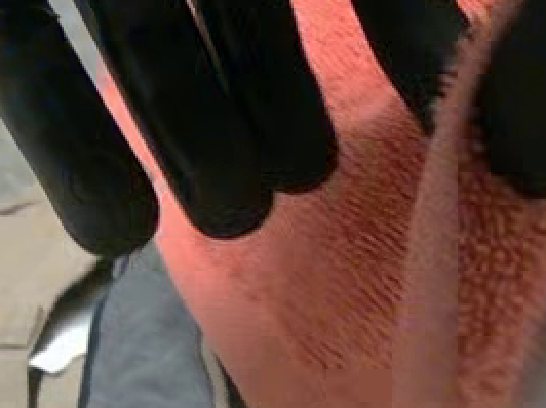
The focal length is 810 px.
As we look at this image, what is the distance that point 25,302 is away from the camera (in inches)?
9.99

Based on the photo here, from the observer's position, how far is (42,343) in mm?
240

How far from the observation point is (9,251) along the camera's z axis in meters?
0.31

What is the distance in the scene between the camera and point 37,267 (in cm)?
27.4

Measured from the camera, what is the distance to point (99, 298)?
241 millimetres

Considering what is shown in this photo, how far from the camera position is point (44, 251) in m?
0.29

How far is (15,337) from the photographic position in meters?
0.24
